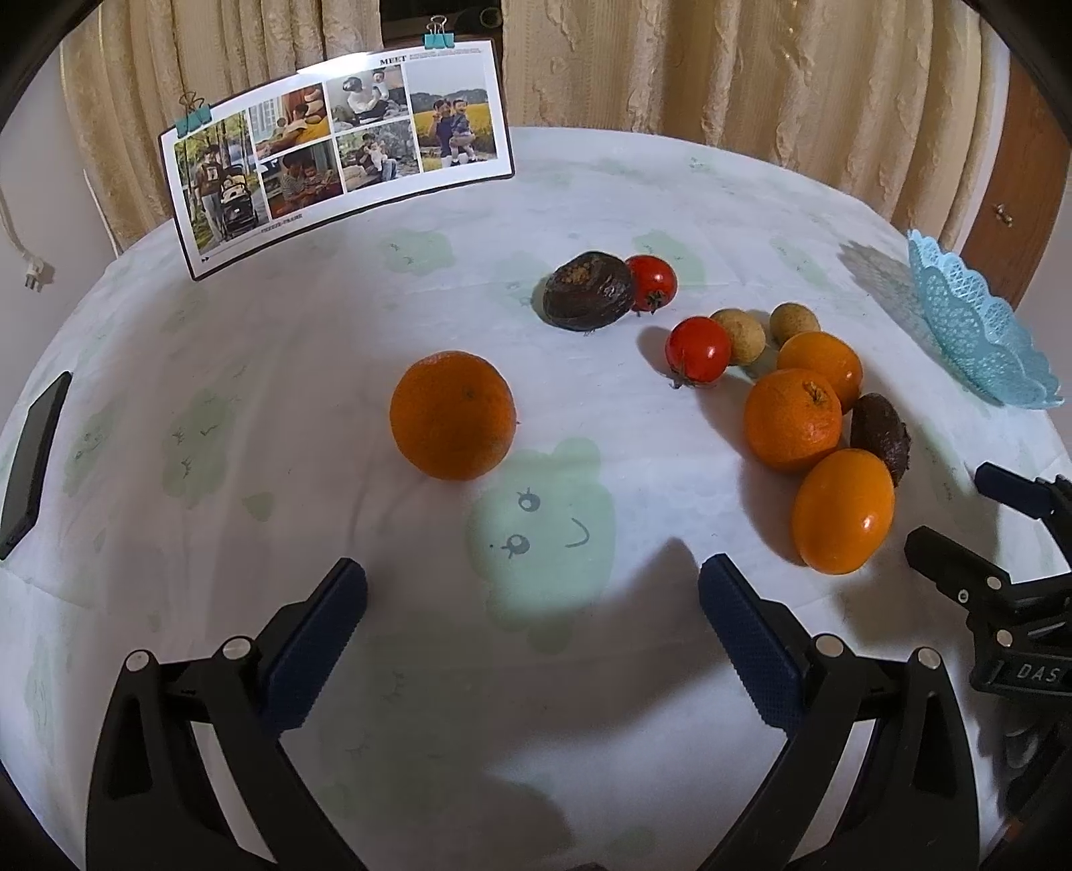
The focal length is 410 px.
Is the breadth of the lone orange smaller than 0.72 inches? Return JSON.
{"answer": false}
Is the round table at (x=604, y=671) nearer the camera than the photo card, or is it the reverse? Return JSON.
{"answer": "round table"}
